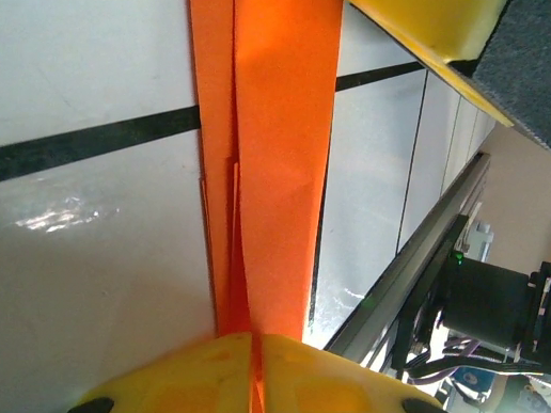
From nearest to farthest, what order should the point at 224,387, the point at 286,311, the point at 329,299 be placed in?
the point at 224,387 < the point at 286,311 < the point at 329,299

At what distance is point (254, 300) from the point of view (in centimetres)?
9.3

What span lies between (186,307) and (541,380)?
315mm

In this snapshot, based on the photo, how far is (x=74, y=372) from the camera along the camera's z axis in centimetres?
6.1

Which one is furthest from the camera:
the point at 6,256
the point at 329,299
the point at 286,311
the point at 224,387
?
the point at 329,299

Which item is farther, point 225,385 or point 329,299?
point 329,299

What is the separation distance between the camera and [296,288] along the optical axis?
0.105 metres

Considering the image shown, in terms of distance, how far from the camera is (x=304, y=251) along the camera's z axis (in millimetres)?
105

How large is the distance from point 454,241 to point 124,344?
1.204 feet

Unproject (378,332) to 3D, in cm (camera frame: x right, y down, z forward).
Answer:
(5.7, 7.0, 23.9)

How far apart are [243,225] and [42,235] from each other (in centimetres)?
4.1

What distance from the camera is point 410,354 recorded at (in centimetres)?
31.1

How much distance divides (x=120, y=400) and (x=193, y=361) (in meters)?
0.016

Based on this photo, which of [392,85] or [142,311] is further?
[392,85]

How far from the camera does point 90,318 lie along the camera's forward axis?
61mm

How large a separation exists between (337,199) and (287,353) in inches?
2.59

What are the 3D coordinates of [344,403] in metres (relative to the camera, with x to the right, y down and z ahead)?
(0.012, 0.034, 0.074)

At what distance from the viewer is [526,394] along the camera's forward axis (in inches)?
21.61

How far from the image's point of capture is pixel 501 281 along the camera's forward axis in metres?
0.339

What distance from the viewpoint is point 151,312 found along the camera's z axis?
73 millimetres

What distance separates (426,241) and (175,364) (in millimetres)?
259

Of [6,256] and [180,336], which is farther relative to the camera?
[180,336]

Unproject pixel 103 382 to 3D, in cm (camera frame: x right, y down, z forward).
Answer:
(-2.8, 2.9, 6.7)
